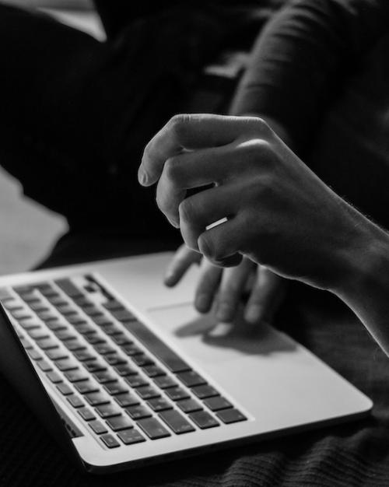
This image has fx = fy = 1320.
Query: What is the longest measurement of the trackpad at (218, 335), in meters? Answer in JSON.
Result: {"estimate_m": 0.12}
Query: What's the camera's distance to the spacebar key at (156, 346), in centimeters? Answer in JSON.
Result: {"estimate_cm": 104}
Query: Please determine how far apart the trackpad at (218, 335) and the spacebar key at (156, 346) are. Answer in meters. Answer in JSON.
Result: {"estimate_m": 0.07}
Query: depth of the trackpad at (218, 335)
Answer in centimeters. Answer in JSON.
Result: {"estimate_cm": 108}
